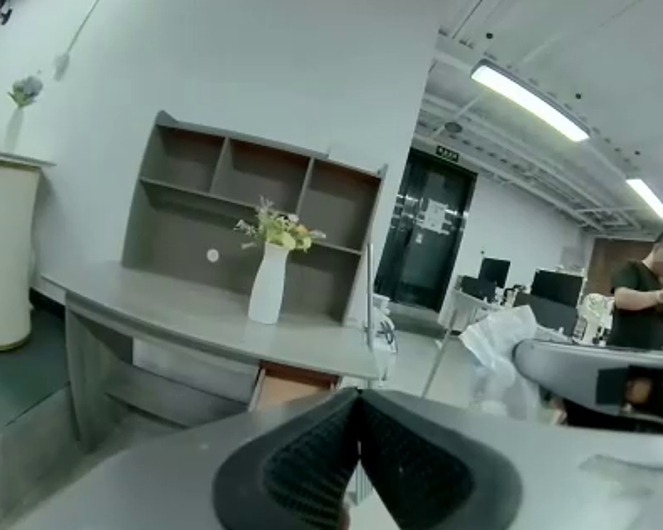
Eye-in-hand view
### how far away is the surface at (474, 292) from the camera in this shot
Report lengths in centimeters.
It's about 313.5 cm away.

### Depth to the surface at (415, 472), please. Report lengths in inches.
2.6 in from the camera.

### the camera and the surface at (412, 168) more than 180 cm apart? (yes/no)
Yes

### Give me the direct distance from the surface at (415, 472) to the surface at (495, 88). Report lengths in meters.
The distance is about 2.277 m.

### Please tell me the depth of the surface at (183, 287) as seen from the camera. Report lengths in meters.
Approximately 0.849 m.

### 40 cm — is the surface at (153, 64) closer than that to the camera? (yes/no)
No

